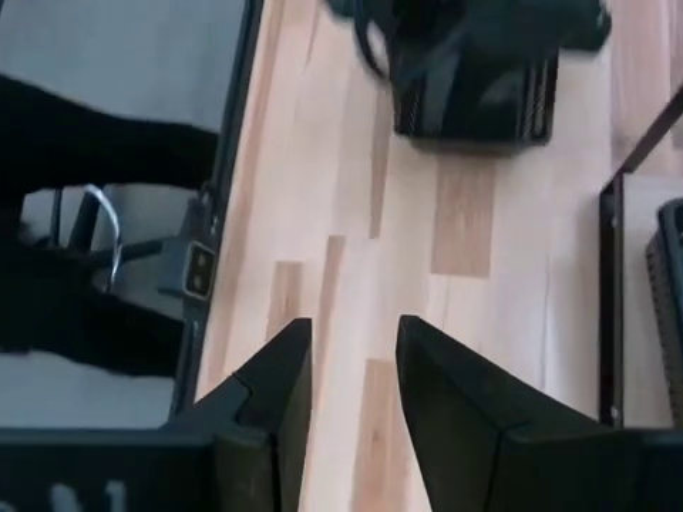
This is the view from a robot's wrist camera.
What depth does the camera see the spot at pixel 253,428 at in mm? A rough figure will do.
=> 57 mm
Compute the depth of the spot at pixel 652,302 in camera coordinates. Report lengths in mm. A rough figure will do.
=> 304 mm
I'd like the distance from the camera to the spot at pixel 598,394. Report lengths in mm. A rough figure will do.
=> 341 mm
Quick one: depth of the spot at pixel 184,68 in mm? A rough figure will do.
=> 1437 mm
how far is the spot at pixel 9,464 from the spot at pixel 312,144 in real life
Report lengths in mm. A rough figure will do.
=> 410 mm
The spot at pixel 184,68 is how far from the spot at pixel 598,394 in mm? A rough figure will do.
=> 1471 mm
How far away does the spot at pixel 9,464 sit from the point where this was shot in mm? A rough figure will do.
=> 33 mm
